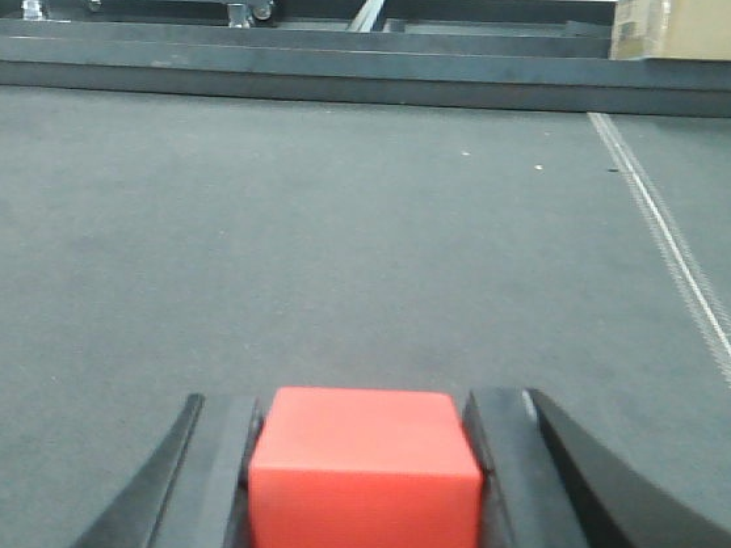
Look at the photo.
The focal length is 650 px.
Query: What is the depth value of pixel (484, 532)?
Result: 3.6in.
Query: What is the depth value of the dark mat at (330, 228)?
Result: 26.4in.
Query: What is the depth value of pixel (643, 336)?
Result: 20.9in.
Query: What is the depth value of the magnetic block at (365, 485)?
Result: 3.7in.
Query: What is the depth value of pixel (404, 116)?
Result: 37.6in.
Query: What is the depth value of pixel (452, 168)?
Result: 31.5in.
